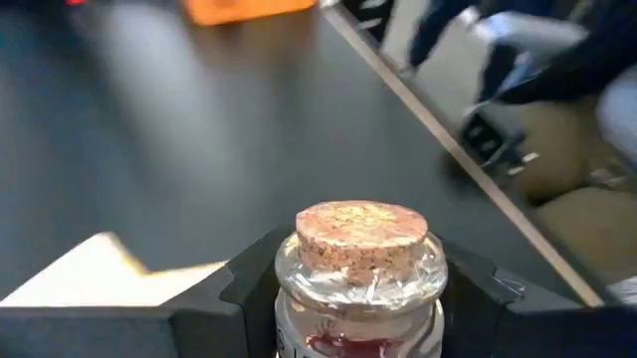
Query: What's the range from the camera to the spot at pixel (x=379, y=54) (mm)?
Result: 417 mm.
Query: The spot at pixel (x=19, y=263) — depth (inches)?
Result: 8.6 in.
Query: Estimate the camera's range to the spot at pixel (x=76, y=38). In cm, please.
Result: 35.9 cm.
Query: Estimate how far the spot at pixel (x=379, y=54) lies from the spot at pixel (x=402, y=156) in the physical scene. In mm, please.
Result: 172 mm.
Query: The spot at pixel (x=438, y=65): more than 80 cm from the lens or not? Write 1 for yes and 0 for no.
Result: 1
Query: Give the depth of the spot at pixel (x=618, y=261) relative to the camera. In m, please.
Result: 0.507 m.
